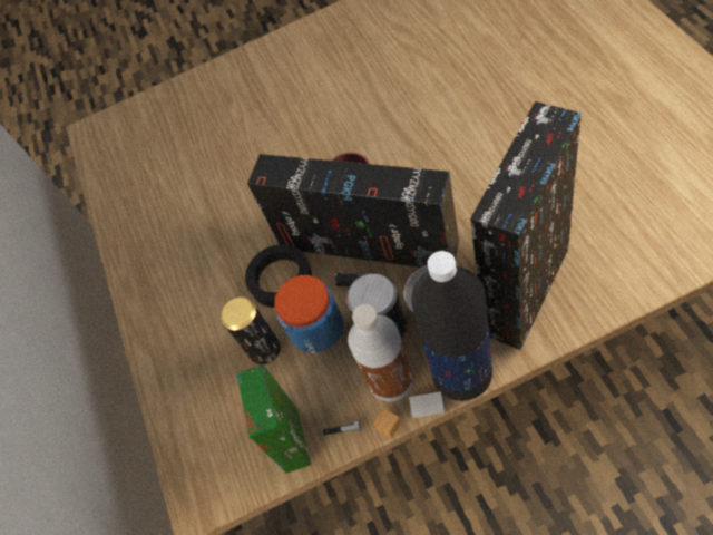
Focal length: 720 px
Measure the straight-line distance from the block at (x=427, y=405) to the box at (x=273, y=419). [cm]
approximately 24.3 centimeters
Tell me how far it is between the bottle at (x=380, y=354) and point (x=485, y=362). [cm]
approximately 14.6 centimeters
Point (x=514, y=397) — depth (cm)?
approximately 166.1 centimeters
Which is the far one, point (x=159, y=490) or the bottle at (x=380, y=354)?
point (x=159, y=490)
For this image, determine the depth of the box at (x=273, y=419). [cm]
approximately 89.1 centimeters
